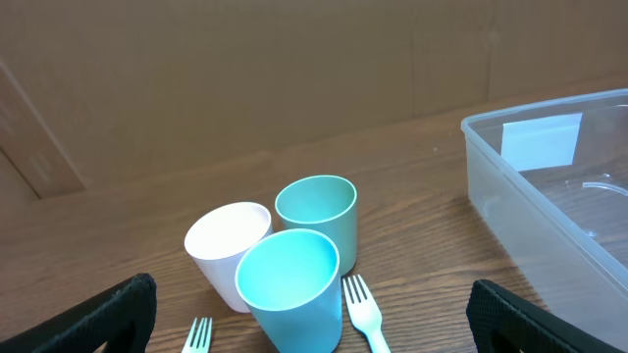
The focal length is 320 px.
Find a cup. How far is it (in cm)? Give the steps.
Location: (228, 230)
Edges: (213, 286), (238, 203)
Size in the image = √((238 - 213)² + (286 - 203)²) = 87 px
Real size ≈ 7.7 cm
Distance from the camera = focal length × real size / size in the image = 320 × 7.7 / 87 = 28.3 cm
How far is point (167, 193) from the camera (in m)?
0.540
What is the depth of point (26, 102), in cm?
52.9
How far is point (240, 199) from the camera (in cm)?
47.8
